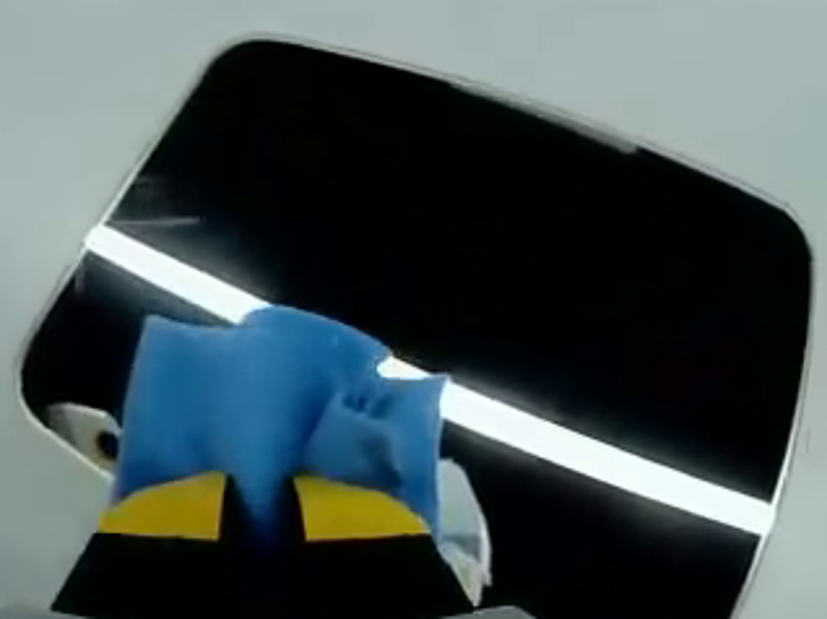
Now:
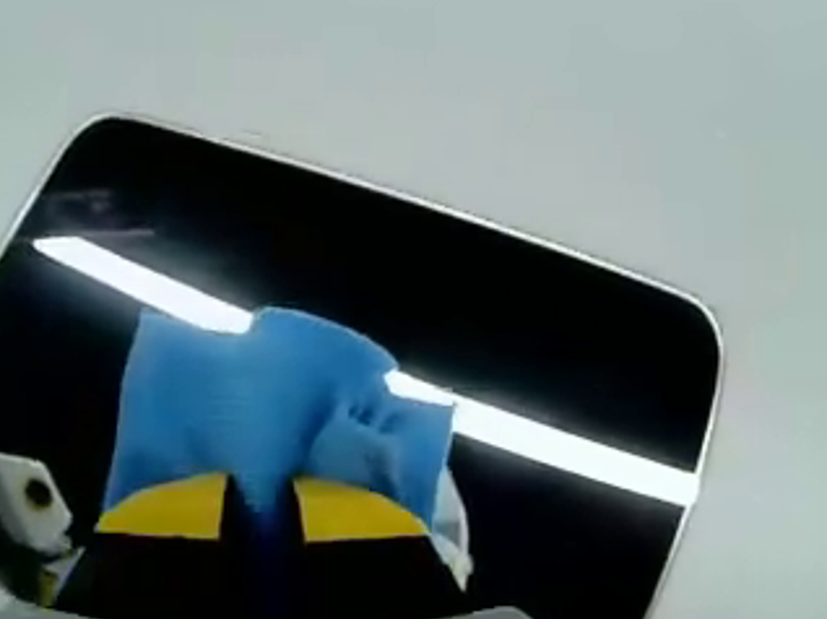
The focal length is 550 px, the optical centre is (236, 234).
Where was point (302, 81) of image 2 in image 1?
[415, 18]
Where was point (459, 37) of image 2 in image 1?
out of view
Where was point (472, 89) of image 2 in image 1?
[562, 30]
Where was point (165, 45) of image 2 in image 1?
out of view
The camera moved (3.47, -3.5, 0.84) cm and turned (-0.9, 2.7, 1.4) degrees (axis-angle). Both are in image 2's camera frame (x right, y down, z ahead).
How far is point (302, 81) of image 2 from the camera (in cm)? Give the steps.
In image 1: (415, 18)
Lens distortion: too large to triangulate
Estimated depth ≈ 18.8 cm
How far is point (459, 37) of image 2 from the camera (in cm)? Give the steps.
In image 1: out of view, so can't triangulate
Estimated depth ≈ 18.1 cm
